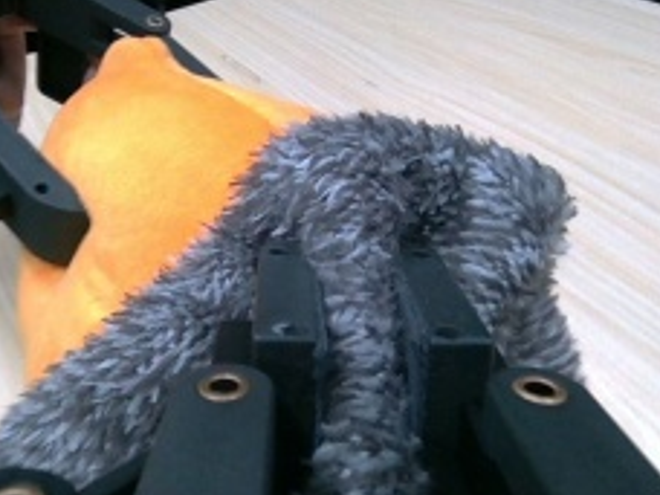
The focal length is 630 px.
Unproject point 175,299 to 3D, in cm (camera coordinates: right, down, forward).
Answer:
(-2.2, 0.7, 8.8)

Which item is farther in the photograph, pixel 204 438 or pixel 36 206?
pixel 36 206

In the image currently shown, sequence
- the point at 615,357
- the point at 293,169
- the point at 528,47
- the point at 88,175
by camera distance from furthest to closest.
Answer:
the point at 528,47 > the point at 615,357 > the point at 88,175 > the point at 293,169

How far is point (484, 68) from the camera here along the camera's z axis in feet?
1.46

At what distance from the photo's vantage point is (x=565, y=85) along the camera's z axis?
1.381 feet

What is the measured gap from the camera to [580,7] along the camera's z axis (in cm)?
51.8

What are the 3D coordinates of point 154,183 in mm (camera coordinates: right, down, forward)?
(-36, -13, 125)

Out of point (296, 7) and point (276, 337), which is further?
point (296, 7)

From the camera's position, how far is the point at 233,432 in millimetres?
61

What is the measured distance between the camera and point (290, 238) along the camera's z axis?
9.5 centimetres

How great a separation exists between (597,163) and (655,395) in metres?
0.15

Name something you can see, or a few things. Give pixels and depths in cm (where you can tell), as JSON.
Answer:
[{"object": "grey fur", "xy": [392, 189]}, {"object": "orange plush", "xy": [146, 140], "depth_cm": 14.0}]

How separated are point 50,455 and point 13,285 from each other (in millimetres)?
243

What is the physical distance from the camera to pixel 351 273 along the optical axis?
90 mm

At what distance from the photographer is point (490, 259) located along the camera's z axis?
0.10 m

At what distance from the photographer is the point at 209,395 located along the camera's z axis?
0.220 feet

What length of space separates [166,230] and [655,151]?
32.3cm

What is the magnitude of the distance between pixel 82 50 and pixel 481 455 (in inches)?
6.96
